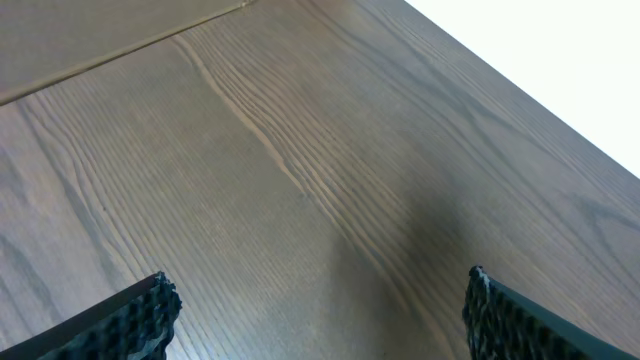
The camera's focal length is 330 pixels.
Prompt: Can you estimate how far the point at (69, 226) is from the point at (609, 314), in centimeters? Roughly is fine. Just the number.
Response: 54

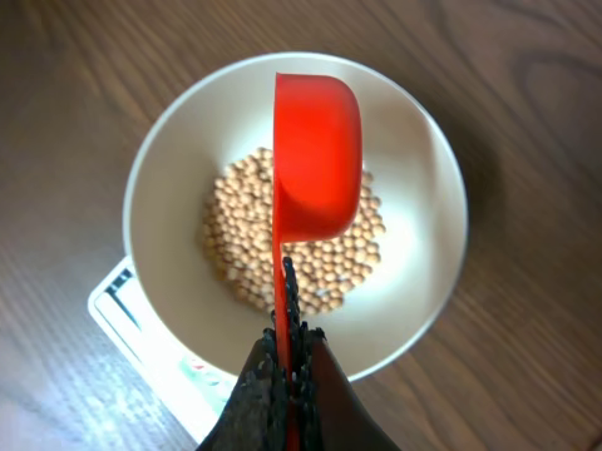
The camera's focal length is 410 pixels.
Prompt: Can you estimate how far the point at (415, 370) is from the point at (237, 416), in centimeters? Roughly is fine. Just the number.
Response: 25

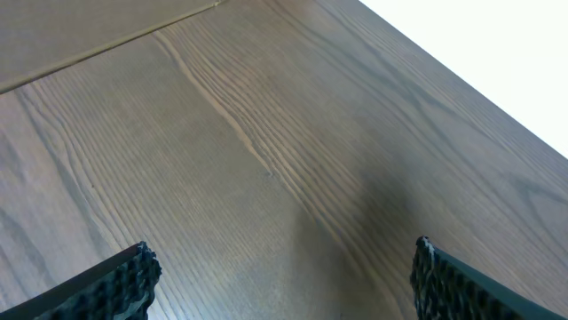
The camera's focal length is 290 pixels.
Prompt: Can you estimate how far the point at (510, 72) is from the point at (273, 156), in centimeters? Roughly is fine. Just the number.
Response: 36

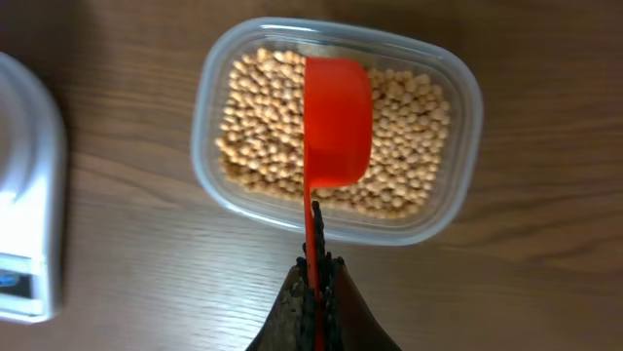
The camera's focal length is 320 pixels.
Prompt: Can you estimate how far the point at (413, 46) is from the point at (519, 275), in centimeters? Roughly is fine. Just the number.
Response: 20

